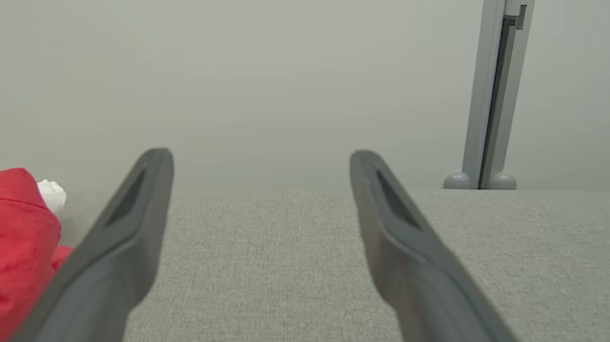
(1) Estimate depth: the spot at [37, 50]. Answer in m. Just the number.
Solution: 0.699
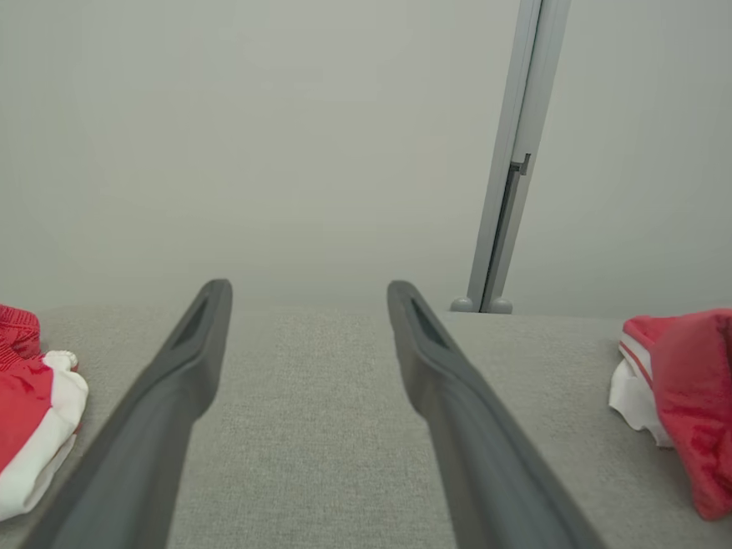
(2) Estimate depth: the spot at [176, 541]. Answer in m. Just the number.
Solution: 0.209
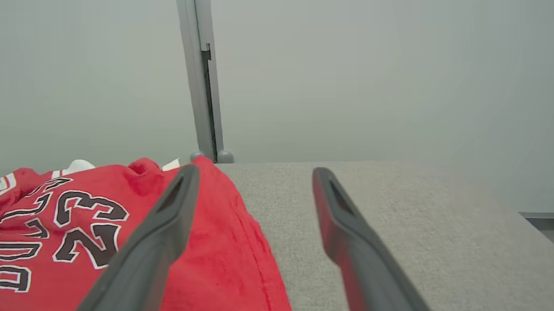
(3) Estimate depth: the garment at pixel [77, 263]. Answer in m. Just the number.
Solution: 0.245
